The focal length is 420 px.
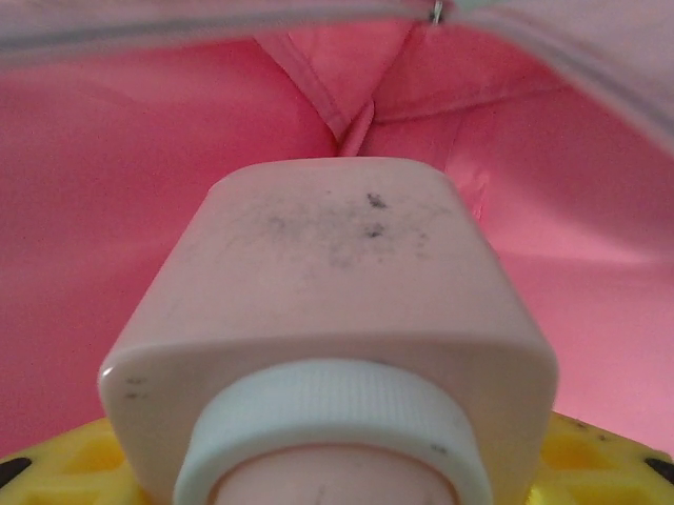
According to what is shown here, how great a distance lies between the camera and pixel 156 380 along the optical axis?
5.2 cm

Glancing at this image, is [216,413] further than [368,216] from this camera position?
No

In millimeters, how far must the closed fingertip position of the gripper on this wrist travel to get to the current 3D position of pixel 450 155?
222

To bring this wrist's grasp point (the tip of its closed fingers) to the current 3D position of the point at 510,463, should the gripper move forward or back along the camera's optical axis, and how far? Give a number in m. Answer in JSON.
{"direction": "back", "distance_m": 0.036}

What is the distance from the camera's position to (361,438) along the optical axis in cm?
4.6

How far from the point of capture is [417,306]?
0.177ft

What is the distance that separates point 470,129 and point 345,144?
9.6 centimetres

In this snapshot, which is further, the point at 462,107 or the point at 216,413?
the point at 462,107

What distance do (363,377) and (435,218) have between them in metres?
0.033

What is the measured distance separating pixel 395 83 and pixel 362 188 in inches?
9.68

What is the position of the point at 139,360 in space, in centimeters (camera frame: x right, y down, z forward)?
(-2.4, 1.3, 5.0)

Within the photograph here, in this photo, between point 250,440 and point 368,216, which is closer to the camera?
point 250,440

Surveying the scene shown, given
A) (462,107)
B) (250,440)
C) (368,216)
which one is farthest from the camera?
(462,107)

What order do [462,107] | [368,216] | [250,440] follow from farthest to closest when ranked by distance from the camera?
[462,107], [368,216], [250,440]

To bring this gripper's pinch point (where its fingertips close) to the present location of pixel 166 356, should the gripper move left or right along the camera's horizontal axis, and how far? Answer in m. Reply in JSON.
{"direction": "left", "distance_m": 0.021}

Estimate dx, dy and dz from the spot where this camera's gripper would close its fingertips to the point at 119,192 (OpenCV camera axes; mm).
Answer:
(-121, -71, 134)

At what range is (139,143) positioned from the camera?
233mm

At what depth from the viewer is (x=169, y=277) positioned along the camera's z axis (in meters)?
0.062

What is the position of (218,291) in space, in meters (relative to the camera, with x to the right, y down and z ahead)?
(-0.016, 0.005, 0.057)

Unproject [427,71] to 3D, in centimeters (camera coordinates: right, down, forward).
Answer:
(6.0, -12.5, 27.6)

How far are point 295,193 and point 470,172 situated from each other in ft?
0.697

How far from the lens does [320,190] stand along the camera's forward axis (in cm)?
8.0

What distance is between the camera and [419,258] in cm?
6.2

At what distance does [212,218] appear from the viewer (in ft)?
0.244

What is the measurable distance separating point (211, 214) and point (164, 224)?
0.601 feet

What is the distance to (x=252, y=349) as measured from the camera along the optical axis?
0.050 meters
